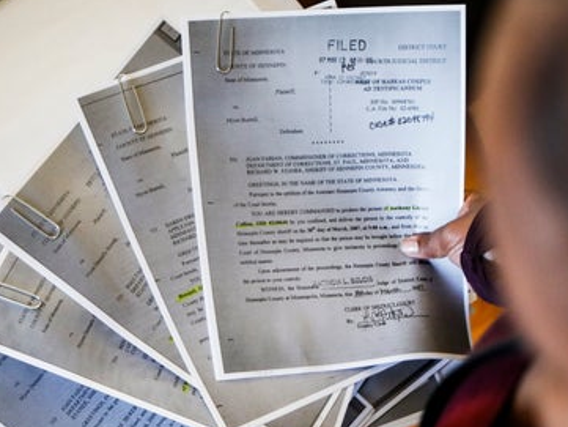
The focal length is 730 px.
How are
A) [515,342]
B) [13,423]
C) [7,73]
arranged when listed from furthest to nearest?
[7,73], [13,423], [515,342]

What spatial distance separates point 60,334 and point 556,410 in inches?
17.0

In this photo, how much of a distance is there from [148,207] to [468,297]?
311 mm

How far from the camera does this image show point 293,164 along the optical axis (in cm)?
68

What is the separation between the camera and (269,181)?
0.67m

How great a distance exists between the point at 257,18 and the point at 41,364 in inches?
14.4

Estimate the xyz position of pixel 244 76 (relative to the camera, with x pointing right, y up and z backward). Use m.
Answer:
(-0.04, 0.13, -0.68)

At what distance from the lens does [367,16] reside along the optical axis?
69cm

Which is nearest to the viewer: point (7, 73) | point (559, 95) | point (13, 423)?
point (559, 95)

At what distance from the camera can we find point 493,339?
53 cm

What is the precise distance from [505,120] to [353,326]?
406 millimetres

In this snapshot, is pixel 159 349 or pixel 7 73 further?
pixel 7 73

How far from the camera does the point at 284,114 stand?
683 mm

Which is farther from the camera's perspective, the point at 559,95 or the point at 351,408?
the point at 351,408

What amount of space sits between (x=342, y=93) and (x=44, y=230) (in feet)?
0.98

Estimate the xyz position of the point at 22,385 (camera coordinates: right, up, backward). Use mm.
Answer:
(-235, -154, -630)

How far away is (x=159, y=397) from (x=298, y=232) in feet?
0.64

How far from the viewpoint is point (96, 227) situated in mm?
646

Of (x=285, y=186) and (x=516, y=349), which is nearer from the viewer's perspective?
(x=516, y=349)

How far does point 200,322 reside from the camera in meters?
0.64

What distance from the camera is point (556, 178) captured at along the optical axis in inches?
10.2

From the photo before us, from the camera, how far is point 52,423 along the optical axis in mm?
627

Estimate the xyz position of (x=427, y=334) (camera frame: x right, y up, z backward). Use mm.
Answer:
(130, -111, -668)
